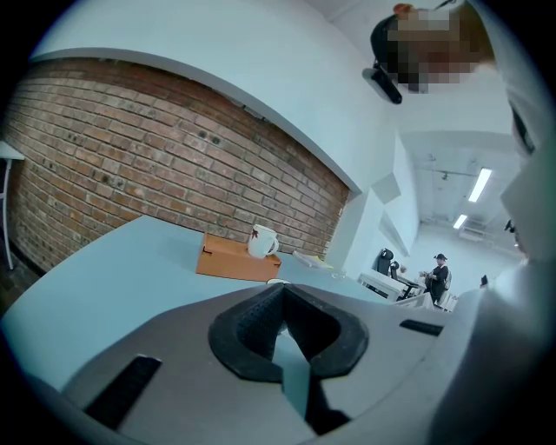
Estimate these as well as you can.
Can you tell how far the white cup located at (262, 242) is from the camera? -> roughly 37.4 cm
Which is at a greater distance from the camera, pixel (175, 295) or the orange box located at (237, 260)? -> the orange box located at (237, 260)
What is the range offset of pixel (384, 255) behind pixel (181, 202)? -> roughly 127.0 cm
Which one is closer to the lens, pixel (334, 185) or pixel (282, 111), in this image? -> pixel (282, 111)
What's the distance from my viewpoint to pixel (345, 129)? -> roughly 72.4 cm
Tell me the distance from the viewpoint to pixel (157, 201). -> roughly 45.9 cm
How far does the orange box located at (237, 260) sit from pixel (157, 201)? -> roughly 49.1 cm
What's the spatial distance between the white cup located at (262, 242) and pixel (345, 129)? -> roughly 90.6 cm
